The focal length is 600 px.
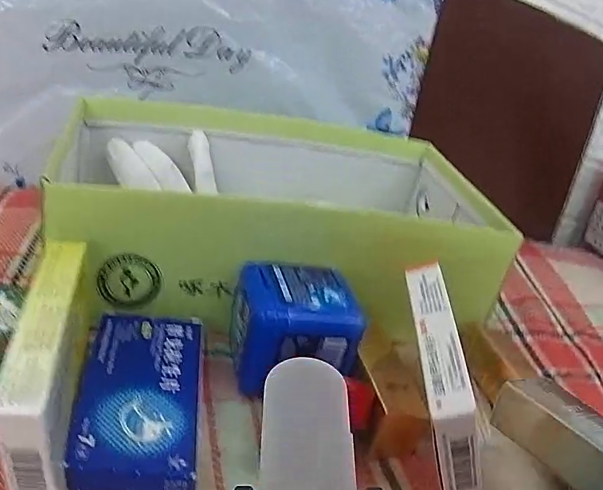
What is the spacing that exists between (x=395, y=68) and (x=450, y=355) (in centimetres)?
33.1

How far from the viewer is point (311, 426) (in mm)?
155

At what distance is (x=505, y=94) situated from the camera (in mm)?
549

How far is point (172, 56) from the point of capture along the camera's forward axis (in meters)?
0.474

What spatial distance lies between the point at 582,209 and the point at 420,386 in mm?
470

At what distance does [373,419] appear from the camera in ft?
0.910

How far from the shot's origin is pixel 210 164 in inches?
17.47

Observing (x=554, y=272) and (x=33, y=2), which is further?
(x=554, y=272)

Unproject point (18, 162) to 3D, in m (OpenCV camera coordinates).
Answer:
(-0.250, -0.082, 0.485)

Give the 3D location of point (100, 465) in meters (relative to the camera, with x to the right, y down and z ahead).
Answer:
(-0.082, 0.087, 0.218)

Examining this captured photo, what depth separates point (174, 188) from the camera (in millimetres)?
427

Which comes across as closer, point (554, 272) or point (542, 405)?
point (542, 405)

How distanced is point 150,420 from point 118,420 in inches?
0.56

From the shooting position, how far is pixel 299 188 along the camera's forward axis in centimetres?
47.4

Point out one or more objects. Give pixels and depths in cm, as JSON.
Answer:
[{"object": "white-green box", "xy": [39, 367], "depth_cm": 19.5}, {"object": "long translucent white case", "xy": [306, 455], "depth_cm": 14.6}, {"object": "open green box", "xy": [270, 232], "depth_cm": 31.3}]

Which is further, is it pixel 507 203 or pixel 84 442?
pixel 507 203

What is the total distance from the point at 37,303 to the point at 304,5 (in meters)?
0.354

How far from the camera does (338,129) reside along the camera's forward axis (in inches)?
18.09
